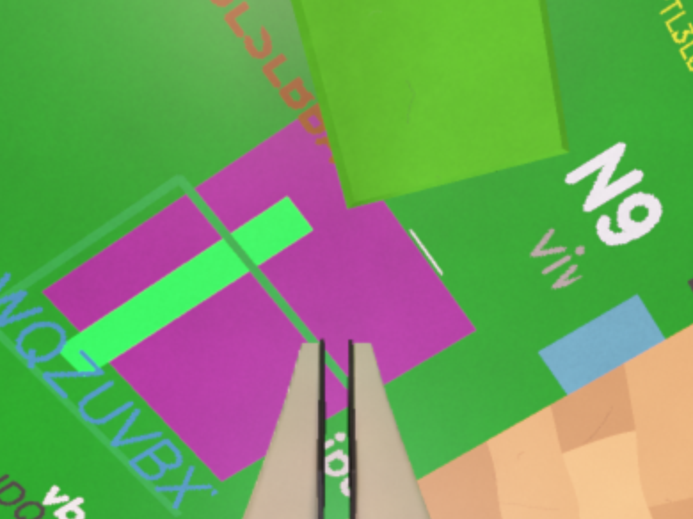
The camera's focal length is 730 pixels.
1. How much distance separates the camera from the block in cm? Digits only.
8.8
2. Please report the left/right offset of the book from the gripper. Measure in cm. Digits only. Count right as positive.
-3.2
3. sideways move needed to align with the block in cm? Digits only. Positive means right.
1.1
